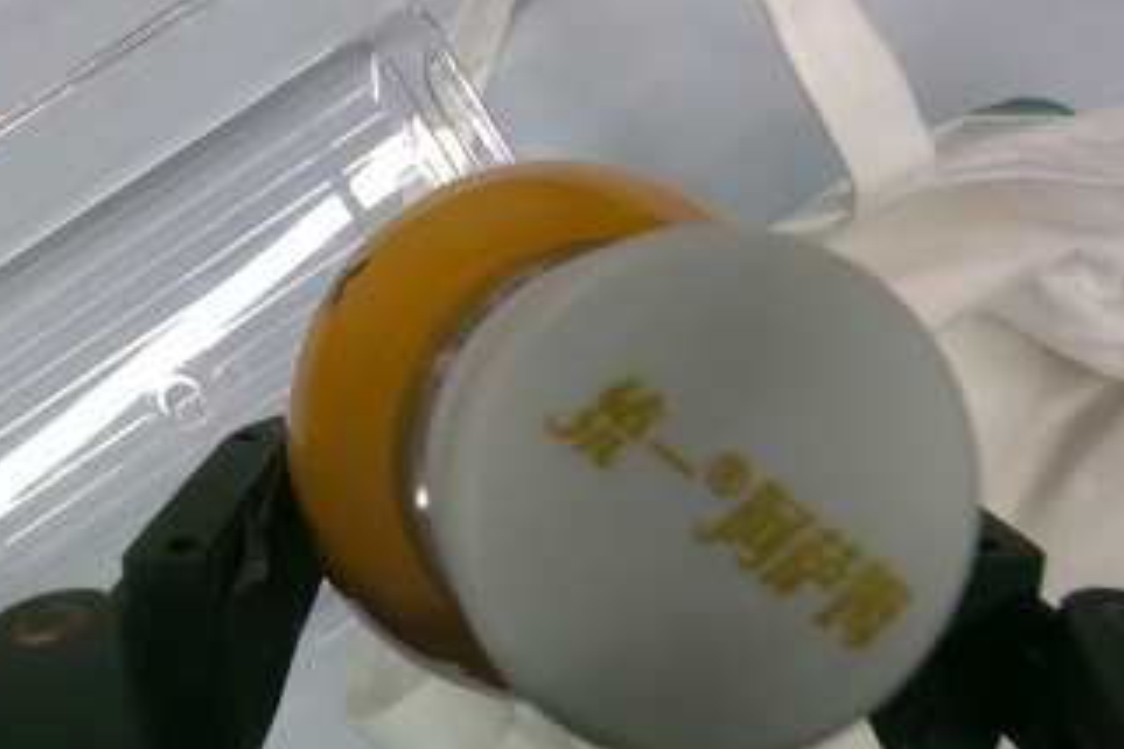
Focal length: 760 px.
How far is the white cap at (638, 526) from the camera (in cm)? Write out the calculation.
True span ≈ 3.5 cm
Opposite edges: (467, 612), (949, 371)
Span in pixels = √((949 - 467)² + (612 - 371)²) = 539 px
Depth = focal length · true span / span in pixels = 760 · 3.5 / 539 = 4.9 cm
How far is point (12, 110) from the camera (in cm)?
25.2
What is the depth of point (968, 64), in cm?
28.2
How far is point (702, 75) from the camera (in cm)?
27.6
